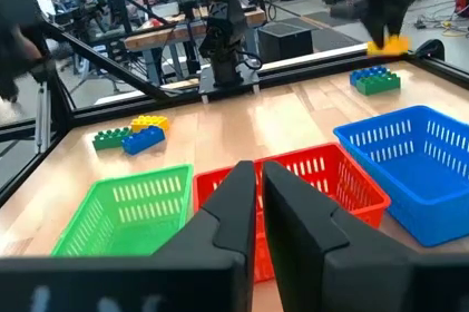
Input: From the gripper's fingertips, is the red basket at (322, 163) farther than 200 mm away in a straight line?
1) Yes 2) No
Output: 1
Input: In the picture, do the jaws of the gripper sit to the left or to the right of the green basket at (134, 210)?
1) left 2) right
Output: 2
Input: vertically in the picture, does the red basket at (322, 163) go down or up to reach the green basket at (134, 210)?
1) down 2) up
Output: 1
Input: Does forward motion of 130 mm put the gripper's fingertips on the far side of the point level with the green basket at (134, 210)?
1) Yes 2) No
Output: 2
